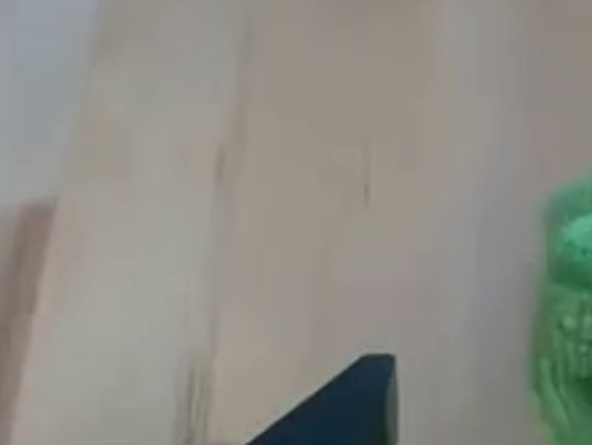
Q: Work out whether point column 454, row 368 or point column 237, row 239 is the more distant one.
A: point column 237, row 239
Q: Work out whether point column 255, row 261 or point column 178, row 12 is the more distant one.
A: point column 178, row 12
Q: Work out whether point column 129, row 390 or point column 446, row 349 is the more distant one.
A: point column 129, row 390
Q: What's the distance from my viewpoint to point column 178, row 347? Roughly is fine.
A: 7 inches
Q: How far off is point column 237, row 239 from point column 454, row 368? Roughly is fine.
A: 2 inches
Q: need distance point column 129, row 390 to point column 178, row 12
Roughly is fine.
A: 4 inches
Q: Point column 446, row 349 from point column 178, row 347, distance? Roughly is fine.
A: 2 inches
